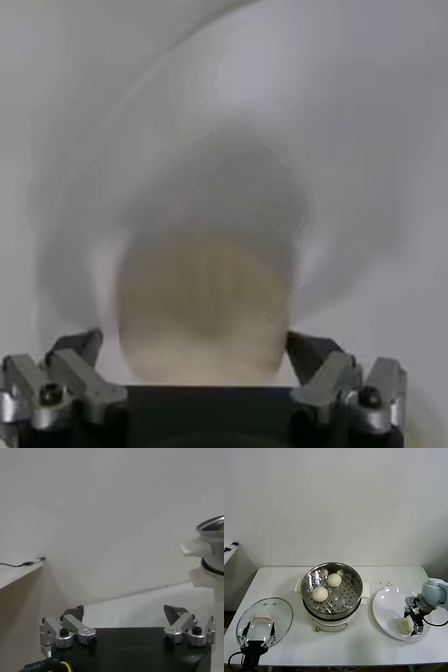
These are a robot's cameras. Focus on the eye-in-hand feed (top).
Query: Can you tell how far the baozi at [203, 315] is from the camera?
Result: ~9.8 in
Query: Can you tell how far the spot at pixel [34, 2] is from the camera?
Result: ~9.4 in
Query: Can you tell how far the spot at pixel [88, 34] is from the camera?
Result: ~9.5 in
Query: Can you tell how far the spot at pixel [190, 194] is from the camera?
Result: ~9.3 in
Query: Can you tell how far the spot at pixel [413, 247] is from the camera?
Result: ~9.9 in
Query: Can you tell how far the spot at pixel [254, 162] is from the camera?
Result: ~9.5 in
